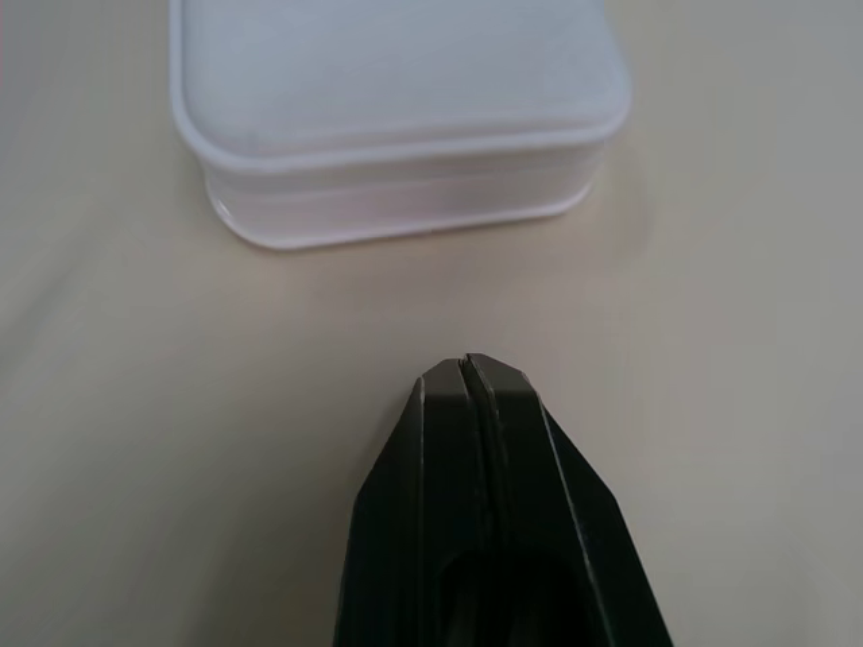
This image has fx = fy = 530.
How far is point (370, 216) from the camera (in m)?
0.102
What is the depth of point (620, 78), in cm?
9.6
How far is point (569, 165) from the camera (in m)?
0.100
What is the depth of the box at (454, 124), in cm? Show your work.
Physical size ≈ 7.6 cm
Edges: (175, 124), (620, 124)
Size in pixels = 620 - 175 = 445 px
Distance = focal length · physical size / size in pixels = 530 · 7.6 / 445 = 9.1 cm
